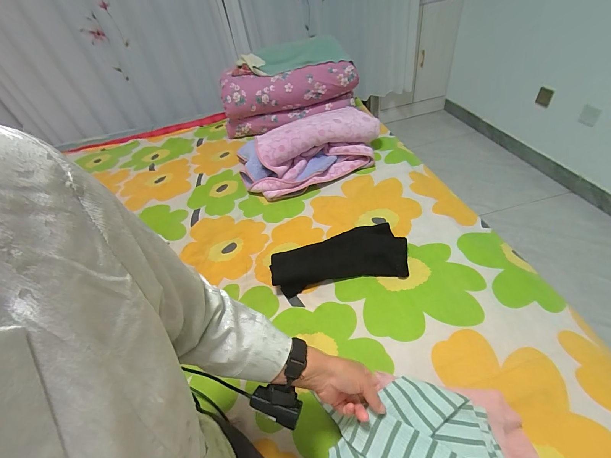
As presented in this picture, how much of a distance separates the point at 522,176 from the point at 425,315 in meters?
1.528

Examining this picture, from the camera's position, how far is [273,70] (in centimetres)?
131.9

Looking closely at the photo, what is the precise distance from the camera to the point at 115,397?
0.581 feet

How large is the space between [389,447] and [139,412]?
0.366 meters

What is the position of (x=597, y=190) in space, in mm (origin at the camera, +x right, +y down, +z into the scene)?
(1552, -204, 1483)

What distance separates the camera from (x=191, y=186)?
1.209m

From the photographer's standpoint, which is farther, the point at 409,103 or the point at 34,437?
the point at 409,103

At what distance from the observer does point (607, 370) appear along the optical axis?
0.515 m

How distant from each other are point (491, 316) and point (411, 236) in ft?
0.889

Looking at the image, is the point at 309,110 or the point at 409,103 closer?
the point at 309,110

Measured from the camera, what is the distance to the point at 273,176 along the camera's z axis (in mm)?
1006

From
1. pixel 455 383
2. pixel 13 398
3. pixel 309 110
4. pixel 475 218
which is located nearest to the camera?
pixel 13 398

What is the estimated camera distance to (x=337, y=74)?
47.05 inches

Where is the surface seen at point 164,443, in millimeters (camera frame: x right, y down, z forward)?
(-106, 162, 211)

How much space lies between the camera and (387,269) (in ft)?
2.315

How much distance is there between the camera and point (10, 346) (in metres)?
0.142

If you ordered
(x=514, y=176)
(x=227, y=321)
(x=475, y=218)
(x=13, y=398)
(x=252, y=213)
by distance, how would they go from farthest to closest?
(x=514, y=176), (x=252, y=213), (x=475, y=218), (x=227, y=321), (x=13, y=398)

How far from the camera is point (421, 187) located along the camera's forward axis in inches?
36.75

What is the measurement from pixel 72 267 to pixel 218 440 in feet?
1.188

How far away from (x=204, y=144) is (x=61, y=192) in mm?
1419

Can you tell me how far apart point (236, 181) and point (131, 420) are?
102.3 centimetres

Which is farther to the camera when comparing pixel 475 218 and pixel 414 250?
pixel 475 218

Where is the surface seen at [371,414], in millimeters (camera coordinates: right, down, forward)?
(100, 283, 426)
